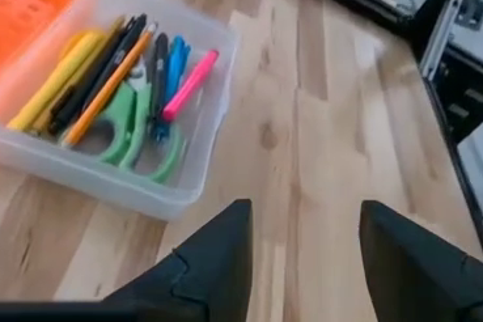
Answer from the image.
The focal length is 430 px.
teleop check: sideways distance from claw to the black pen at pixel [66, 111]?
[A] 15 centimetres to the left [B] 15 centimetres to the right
A

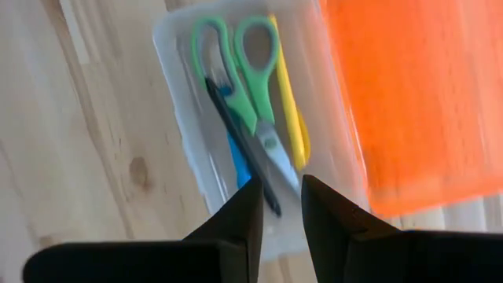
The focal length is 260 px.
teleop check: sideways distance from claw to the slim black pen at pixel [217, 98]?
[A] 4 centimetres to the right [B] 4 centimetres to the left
B

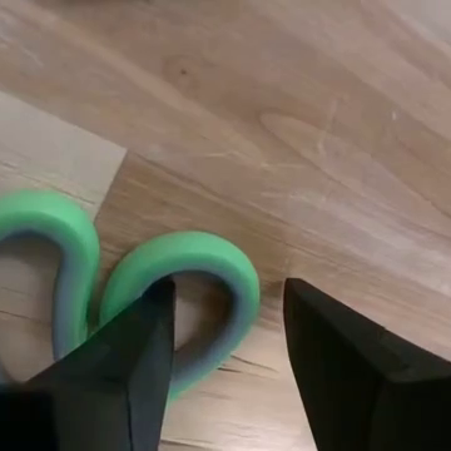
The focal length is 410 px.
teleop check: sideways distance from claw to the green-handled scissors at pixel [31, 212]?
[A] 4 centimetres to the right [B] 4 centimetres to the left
B

